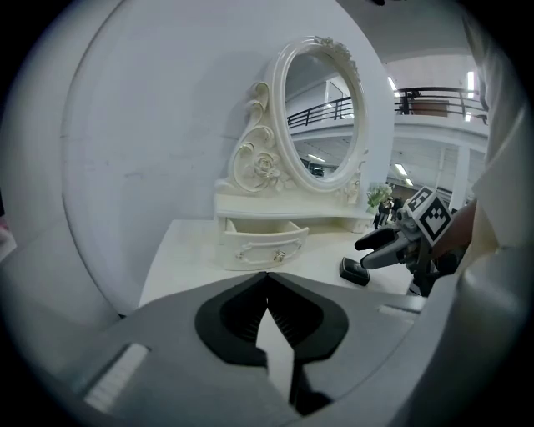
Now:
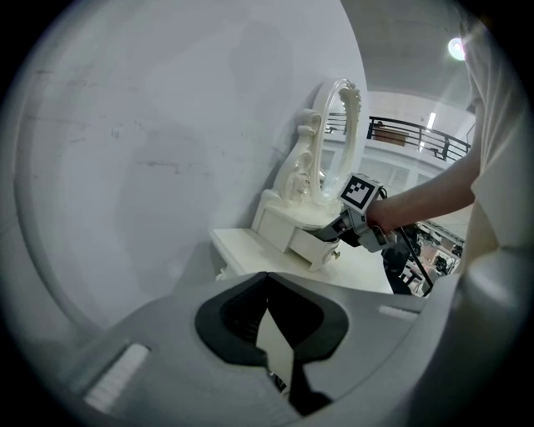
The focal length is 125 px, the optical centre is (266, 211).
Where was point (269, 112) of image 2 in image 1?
[209, 105]
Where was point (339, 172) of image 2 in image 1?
[351, 153]
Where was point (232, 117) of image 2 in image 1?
[172, 125]
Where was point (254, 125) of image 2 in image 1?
[195, 123]
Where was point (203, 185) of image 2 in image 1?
[160, 184]
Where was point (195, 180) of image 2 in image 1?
[154, 181]
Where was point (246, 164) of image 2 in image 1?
[194, 159]
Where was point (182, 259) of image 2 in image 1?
[158, 244]
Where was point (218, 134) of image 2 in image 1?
[164, 143]
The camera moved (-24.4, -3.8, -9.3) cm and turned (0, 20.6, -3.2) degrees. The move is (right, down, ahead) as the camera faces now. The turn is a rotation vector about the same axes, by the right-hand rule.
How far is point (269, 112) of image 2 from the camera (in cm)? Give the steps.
In image 1: (209, 105)
Lens distortion: too large to triangulate
Depth by eye ≈ 30.1 cm
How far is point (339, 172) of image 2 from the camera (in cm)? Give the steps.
In image 1: (351, 153)
Lens distortion: too large to triangulate
Depth by eye ≈ 74.6 cm
